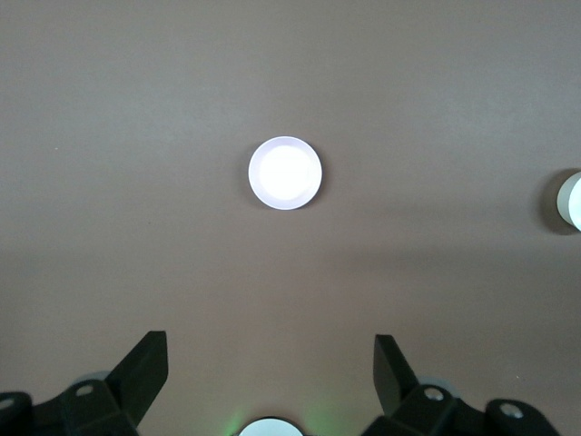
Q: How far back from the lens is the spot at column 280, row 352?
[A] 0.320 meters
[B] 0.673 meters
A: B
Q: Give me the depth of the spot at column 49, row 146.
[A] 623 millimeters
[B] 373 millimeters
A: A
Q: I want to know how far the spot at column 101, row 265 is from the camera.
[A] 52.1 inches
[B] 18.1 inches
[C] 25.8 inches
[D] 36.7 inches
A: C
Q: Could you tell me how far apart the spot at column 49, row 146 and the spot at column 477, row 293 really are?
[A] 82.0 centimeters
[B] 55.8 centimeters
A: A
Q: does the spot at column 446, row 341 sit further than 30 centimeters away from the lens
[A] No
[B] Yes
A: B
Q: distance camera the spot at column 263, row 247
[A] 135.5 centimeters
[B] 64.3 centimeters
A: B
